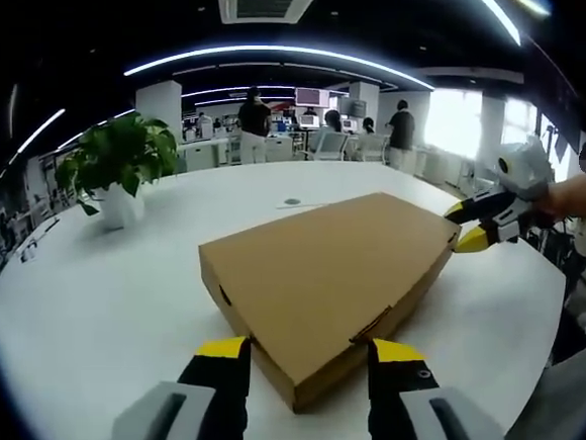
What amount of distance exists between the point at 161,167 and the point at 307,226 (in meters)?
0.499

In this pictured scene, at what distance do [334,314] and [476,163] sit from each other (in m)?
4.733

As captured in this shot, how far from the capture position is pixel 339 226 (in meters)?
0.200

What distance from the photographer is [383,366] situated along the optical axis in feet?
0.230

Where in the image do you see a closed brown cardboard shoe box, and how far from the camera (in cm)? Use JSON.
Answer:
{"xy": [325, 272], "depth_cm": 14.3}

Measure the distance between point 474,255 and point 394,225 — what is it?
302mm

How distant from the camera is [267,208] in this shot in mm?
508

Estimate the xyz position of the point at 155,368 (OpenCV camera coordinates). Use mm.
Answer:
(-150, 147, 146)

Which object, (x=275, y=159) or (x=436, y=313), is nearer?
(x=436, y=313)

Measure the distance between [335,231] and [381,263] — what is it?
2.15 inches

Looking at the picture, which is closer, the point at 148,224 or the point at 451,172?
the point at 148,224

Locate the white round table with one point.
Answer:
(98, 302)

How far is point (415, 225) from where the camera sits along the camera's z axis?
0.218 metres

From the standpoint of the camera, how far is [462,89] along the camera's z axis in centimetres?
285.8

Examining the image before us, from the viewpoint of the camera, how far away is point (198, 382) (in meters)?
0.059

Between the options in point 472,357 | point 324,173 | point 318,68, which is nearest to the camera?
point 472,357

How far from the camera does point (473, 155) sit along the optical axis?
3017 millimetres

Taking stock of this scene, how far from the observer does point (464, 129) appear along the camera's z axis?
3112 millimetres

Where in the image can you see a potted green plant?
(118, 166)

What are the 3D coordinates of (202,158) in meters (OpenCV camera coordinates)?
(-1.300, -0.903, 2.781)
